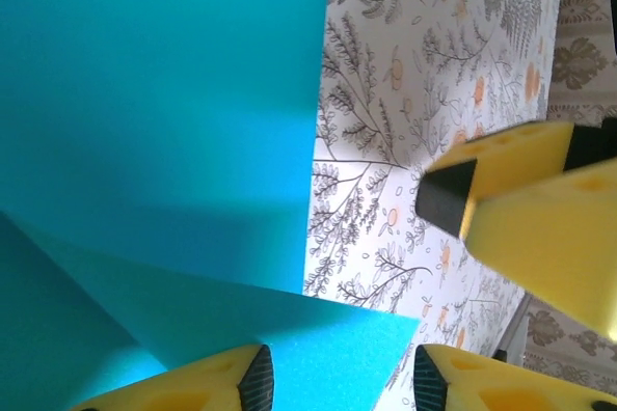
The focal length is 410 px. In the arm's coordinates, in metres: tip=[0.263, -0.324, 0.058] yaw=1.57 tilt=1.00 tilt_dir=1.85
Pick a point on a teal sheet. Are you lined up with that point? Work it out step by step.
Teal sheet: pixel (157, 120)
Where the gripper would land if lowered vertically: (221, 317)
Error right in the image ≈ -0.014 m
Error up in the image ≈ 0.055 m
Image right, in the arm's axes = (cos(yaw), sin(yaw)) = (cos(1.57), sin(1.57)) = (0.001, 1.000)
Image up, in the arm's axes = (-sin(yaw), cos(yaw)) = (-1.000, 0.001)
Move = error right · image right + error up · image up = -0.014 · (0.001, 1.000) + 0.055 · (-1.000, 0.001) = (-0.055, -0.014) m
Goal = tip + move = (0.263, -0.324) + (-0.055, -0.014) = (0.208, -0.338) m
Distance to move = √((-0.055)² + (-0.014)²) = 0.057 m
Lined up (within 0.02 m)? 0.057 ≥ 0.02, so no
